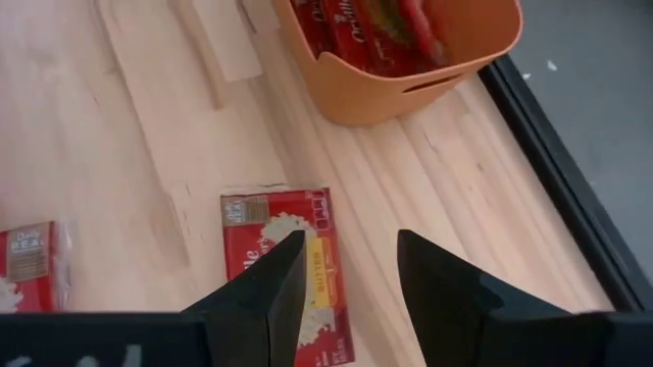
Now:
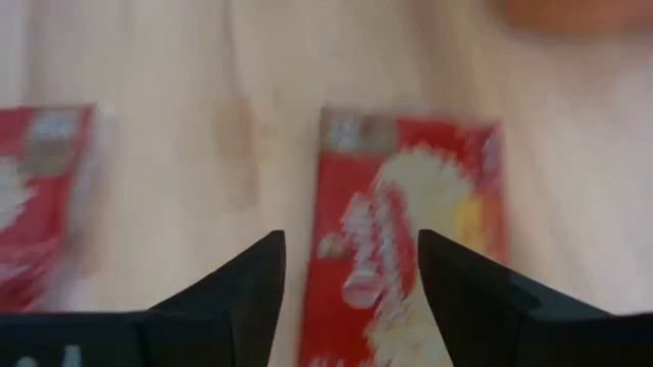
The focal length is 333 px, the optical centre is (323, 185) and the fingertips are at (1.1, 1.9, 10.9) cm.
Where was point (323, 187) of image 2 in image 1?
[229, 249]
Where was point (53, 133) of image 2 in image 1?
[27, 246]
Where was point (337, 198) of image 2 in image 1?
[238, 255]
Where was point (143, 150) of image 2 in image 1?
[100, 245]
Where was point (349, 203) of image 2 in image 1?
[246, 257]
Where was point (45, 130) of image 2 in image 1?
[20, 246]
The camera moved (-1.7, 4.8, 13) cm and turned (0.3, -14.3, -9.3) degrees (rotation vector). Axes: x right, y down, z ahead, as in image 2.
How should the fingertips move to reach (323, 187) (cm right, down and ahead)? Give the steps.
Same point in image 1: (229, 249)
Lens distortion: small
With the camera's turn undone = (229, 249) rotated by (-0.3, 14.3, 9.3) degrees = (305, 239)
Shift in y = 239 - 187 = 52 px
Pixels from centre = 239 - 185 = 54 px
Depth = (focal length * move down - pixels from centre * move ahead) / shift = (333 * 4.8 - 54 * 13) / 52 = (1598.4 - 702) / 52 = 896.4 / 52 = 17.2 cm
Right of the camera = (x - centre x) * depth / focal length = (323 - 323) * 17.2 / 333 = 0.0 cm
Down from the camera = (y - centre y) * depth / focal length = (187 - 185) * 17.2 / 333 = 0.1 cm
From the fingertips = (right, down, depth) - fingertips = (0.0, 0.1, 17.2) - (1.1, 1.9, 10.9) = (-1.1, -1.8, 6.3) cm
If I closed now, would that point be between the fingertips? no
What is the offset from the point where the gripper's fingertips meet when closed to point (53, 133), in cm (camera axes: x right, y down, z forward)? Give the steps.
Same point in image 1: (27, 246)
Lens distortion: small
With the camera's turn undone = (27, 246) rotated by (-0.3, 14.3, 9.3) degrees = (146, 203)
Shift in x = 146 - 53 = 93 px
Pixels from centre = 146 - 323 = -177 px
Depth = (focal length * move right - pixels from centre * move ahead) / shift = (333 * (-1.7) - (-177) * 13) / 93 = (-566.1 - (-2301)) / 93 = 1734.9 / 93 = 18.7 cm
Right of the camera ~ -15.4 cm
Down from the camera ~ -3.0 cm
From the fingertips = (right, down, depth) - fingertips = (-15.4, -3.0, 18.7) - (1.1, 1.9, 10.9) = (-16.5, -4.9, 7.8) cm
If I closed now, would that point be between the fingertips? no
